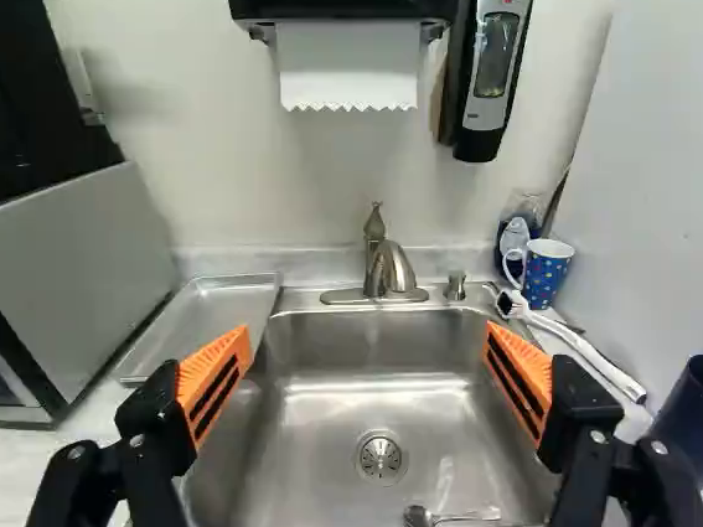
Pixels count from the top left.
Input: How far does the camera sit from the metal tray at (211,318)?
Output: Approx. 66 centimeters.
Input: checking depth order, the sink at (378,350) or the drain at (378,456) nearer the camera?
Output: The drain.
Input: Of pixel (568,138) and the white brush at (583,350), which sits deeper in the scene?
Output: Pixel (568,138).
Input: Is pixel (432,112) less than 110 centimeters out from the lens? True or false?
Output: True.
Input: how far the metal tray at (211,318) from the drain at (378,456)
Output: Approx. 46 centimeters.
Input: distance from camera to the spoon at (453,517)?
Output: Approx. 49 centimeters.
